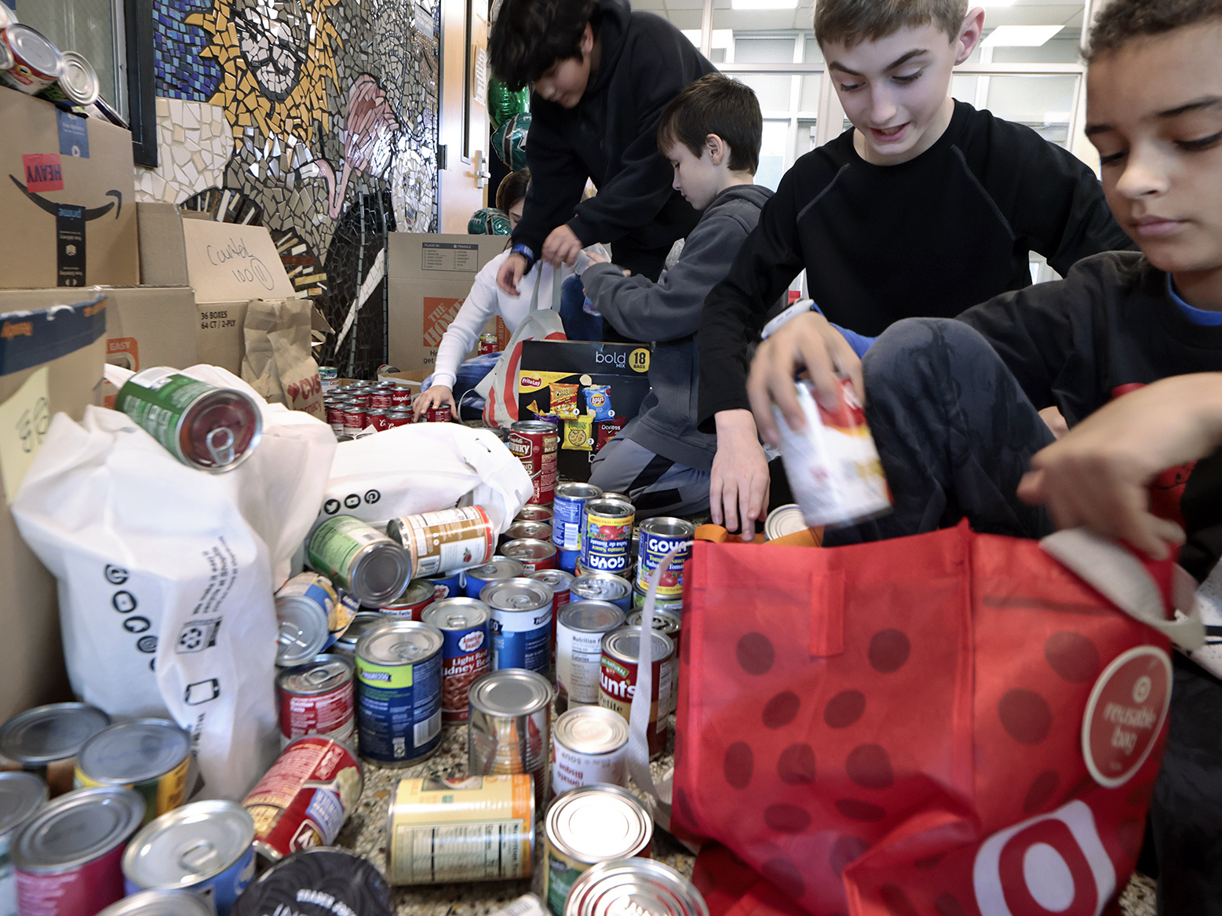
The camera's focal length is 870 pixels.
[request] Less than 0.3 meters from the camera: is that where the blue label can located at (399,691) is? (Y/N)
[reply] N
[request] Find the distance between the white plastic bag located at (176,573) and the camera.
[reply] 0.580 meters
[request] How far is it from the white plastic bag located at (176,573) over to the blue label can located at (399,691)?
[reply] 0.184 meters
[request] What is the depth value of the can lid located at (78,829)?
[reply] 0.512 meters
[request] Can you tell how far the the home depot box located at (430,290) is from the camera?
[reply] 2.139 meters
